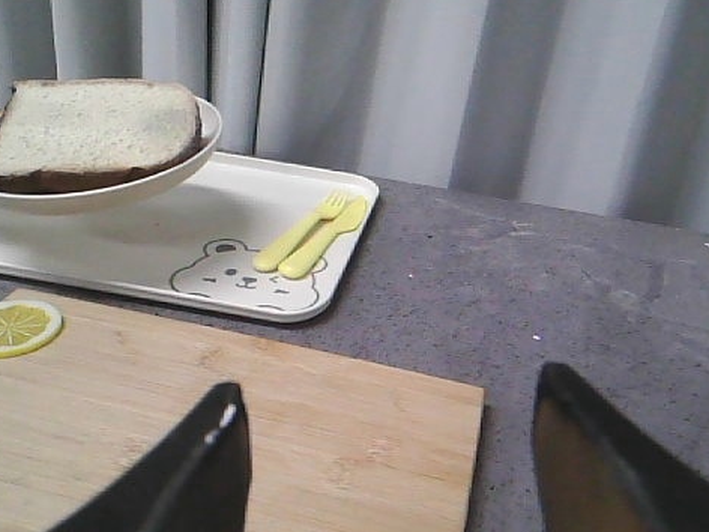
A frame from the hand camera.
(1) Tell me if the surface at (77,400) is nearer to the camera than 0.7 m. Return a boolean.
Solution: true
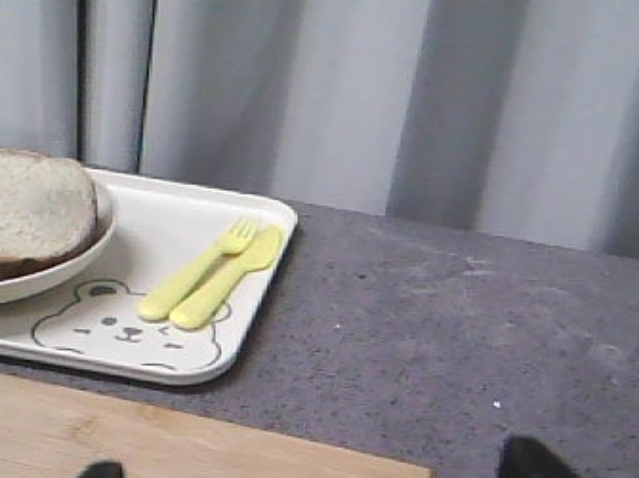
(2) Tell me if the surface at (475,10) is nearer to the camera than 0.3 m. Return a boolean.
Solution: false
